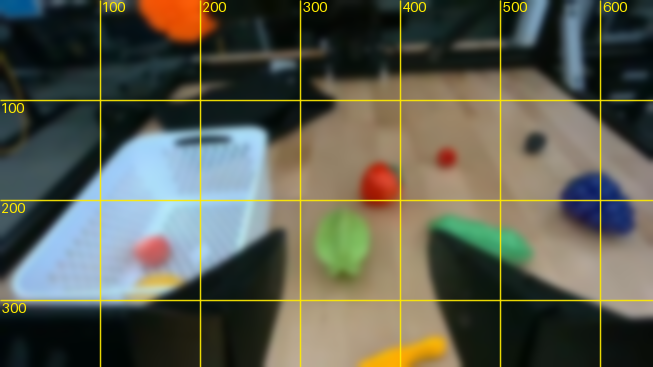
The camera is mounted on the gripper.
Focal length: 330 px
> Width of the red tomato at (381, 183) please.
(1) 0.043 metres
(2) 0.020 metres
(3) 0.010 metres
1
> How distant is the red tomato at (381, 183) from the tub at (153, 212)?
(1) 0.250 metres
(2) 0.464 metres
1
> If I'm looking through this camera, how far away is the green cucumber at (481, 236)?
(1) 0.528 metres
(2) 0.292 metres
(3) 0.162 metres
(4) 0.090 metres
2
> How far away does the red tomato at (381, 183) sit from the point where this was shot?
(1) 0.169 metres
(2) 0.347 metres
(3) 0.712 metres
2
